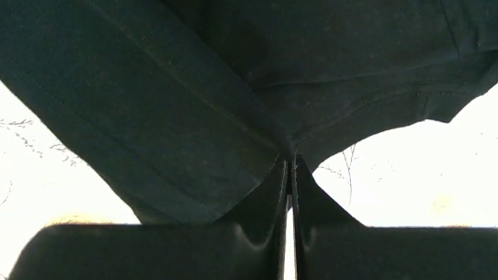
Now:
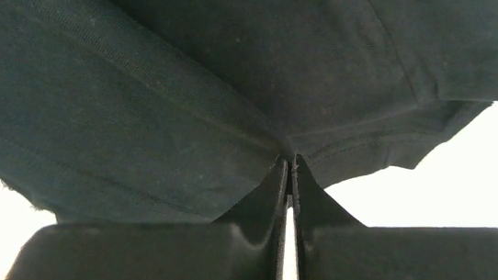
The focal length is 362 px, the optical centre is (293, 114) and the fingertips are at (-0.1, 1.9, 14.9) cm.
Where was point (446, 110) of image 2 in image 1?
[482, 63]
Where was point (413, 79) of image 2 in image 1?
[454, 28]
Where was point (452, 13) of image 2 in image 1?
out of view
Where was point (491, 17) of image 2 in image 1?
out of view
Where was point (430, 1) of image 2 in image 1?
out of view
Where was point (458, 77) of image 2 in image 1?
out of view
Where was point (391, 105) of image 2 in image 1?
[433, 54]
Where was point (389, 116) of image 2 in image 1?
[430, 65]
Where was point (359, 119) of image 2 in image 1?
[403, 66]
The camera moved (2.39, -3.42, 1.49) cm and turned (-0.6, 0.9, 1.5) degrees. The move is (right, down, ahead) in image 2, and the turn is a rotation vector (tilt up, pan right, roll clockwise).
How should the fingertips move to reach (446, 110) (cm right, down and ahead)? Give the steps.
Match in image 1: (482, 63)
Lens distortion: small
Corrected for the turn = (482, 63) rotated by (0.6, -0.9, -1.5) degrees = (474, 55)
Shift in y = 55 - 110 = -55 px
Pixels from centre = 55 - 114 = -59 px
Depth = (focal length · move down - pixels from centre · move ahead) / shift = (362 · (-3.42) - (-59) · 1.49) / (-55) = (-1238.04 - (-87.91)) / (-55) = -1150.13 / (-55) = 20.9 cm
Right of the camera = (x - centre x) · depth / focal length = (446 - 293) · 20.9 / 362 = 8.8 cm
Down from the camera = (y - centre y) · depth / focal length = (110 - 114) · 20.9 / 362 = -0.2 cm
Offset = (right, down, depth) - fingertips = (8.8, -0.2, 20.9) - (-0.1, 1.9, 14.9) = (8.9, -2.1, 6.0) cm
Between the fingers? no
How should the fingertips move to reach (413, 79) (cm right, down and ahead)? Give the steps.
Match in image 1: (454, 28)
Lens distortion: small
Corrected for the turn = (454, 28) rotated by (0.6, -0.9, -1.5) degrees = (445, 20)
Shift in y = 20 - 79 = -59 px
Pixels from centre = 20 - 114 = -94 px
Depth = (focal length · move down - pixels from centre · move ahead) / shift = (362 · (-3.42) - (-94) · 1.49) / (-59) = (-1238.04 - (-140.06)) / (-59) = -1097.98 / (-59) = 18.6 cm
Right of the camera = (x - centre x) · depth / focal length = (413 - 293) · 18.6 / 362 = 6.2 cm
Down from the camera = (y - centre y) · depth / focal length = (79 - 114) · 18.6 / 362 = -1.8 cm
Offset = (right, down, depth) - fingertips = (6.2, -1.8, 18.6) - (-0.1, 1.9, 14.9) = (6.3, -3.7, 3.7) cm
Between the fingers? no
